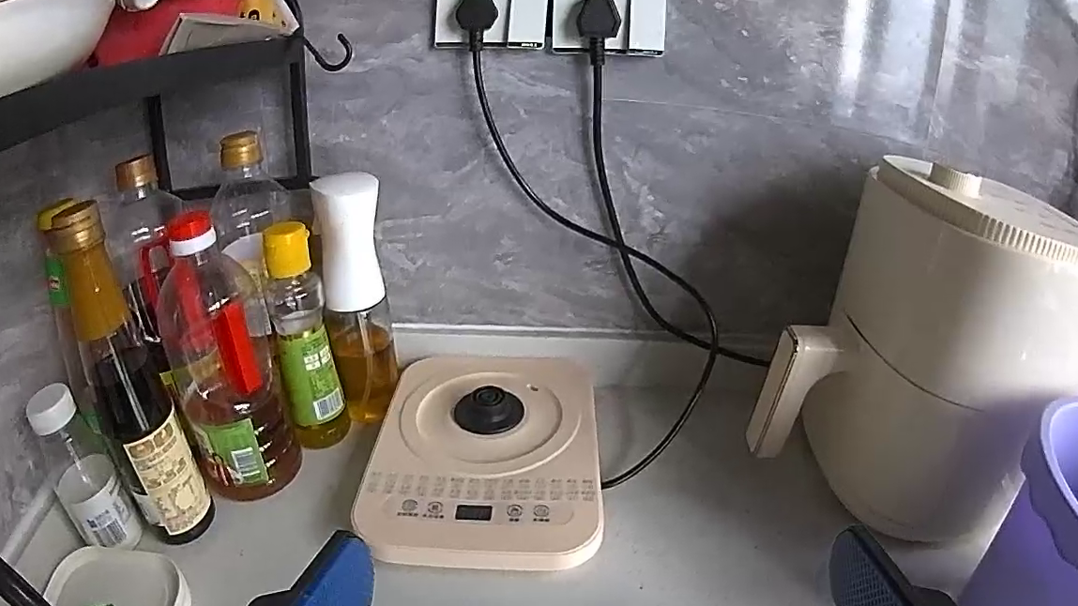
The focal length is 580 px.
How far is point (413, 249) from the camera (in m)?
0.482
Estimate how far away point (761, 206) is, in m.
0.477
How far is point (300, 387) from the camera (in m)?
0.409
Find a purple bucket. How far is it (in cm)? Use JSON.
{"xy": [1049, 583], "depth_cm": 20.9}
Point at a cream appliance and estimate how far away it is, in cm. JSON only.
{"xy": [481, 473], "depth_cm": 40.3}
